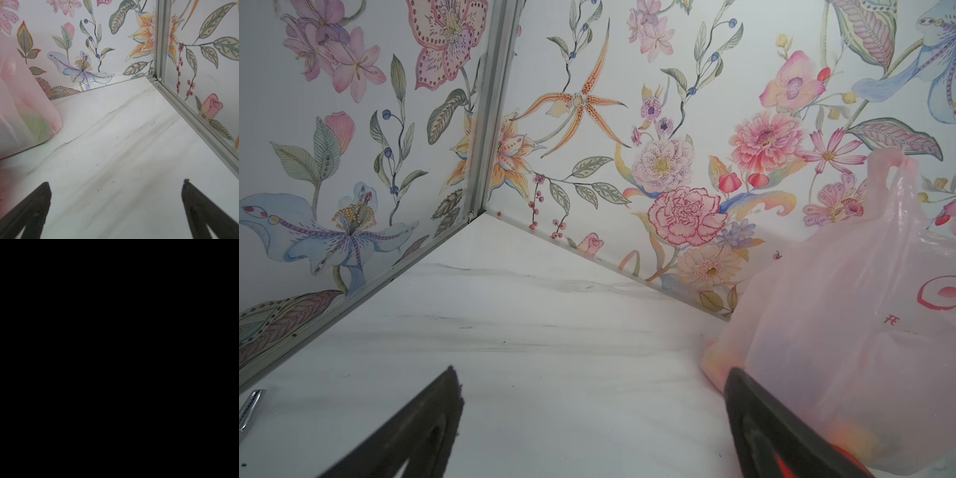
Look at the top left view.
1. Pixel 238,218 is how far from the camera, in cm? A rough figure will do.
19 cm
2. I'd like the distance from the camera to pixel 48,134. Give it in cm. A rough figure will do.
32 cm
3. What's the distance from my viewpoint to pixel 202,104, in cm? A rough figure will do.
37 cm
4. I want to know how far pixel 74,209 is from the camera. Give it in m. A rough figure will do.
0.22 m
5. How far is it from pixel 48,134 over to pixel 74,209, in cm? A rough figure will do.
17 cm
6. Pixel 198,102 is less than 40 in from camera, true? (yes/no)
Yes
